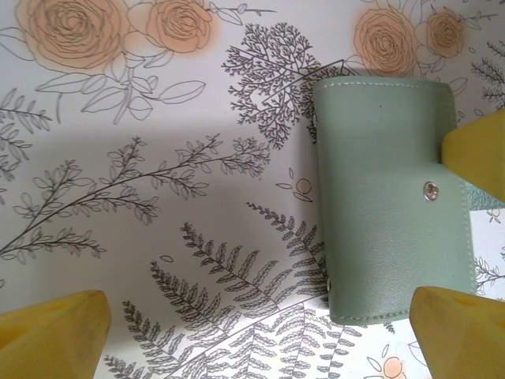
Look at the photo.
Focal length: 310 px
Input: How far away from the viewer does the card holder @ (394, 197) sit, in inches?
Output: 5.2 in.
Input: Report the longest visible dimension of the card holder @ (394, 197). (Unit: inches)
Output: 4.1 in.
